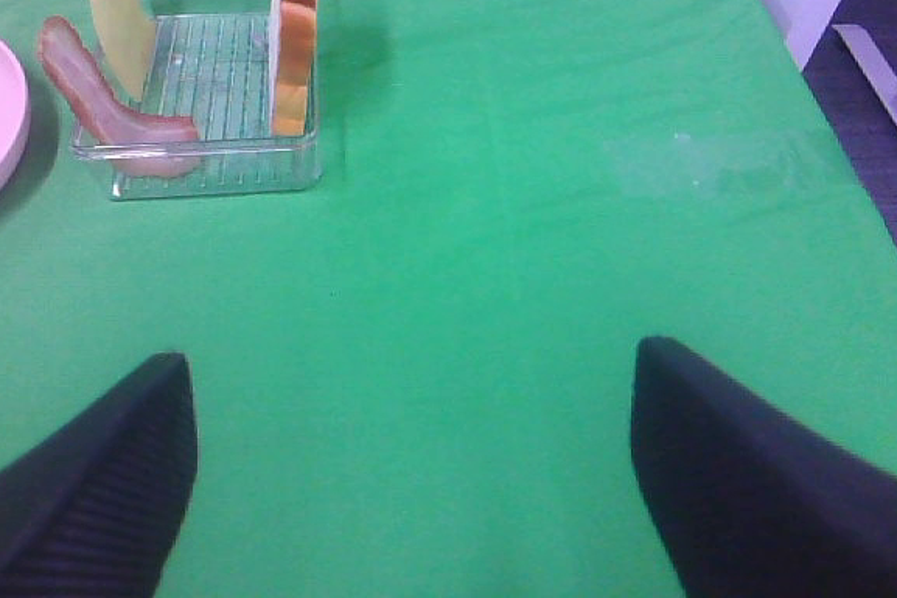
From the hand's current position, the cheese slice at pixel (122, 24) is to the left.
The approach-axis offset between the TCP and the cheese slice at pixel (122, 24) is 16.1in.
